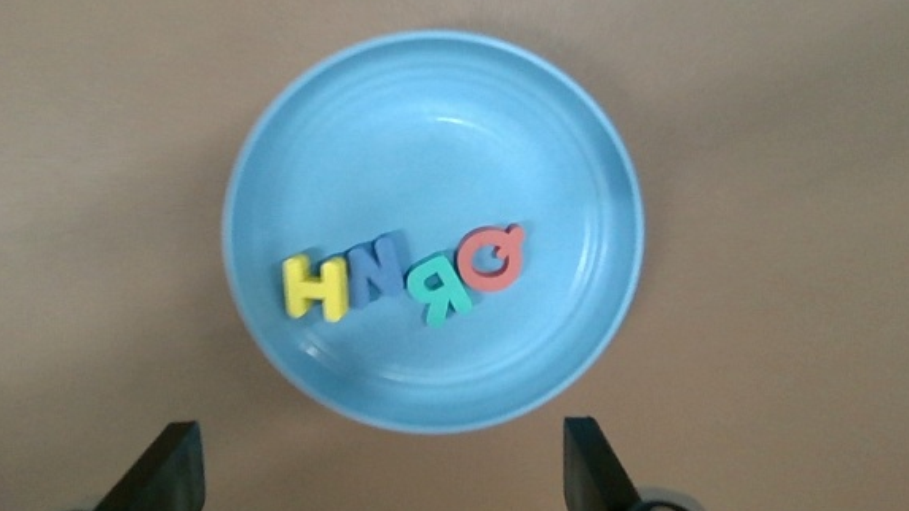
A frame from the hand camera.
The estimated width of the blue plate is 19.8 cm.
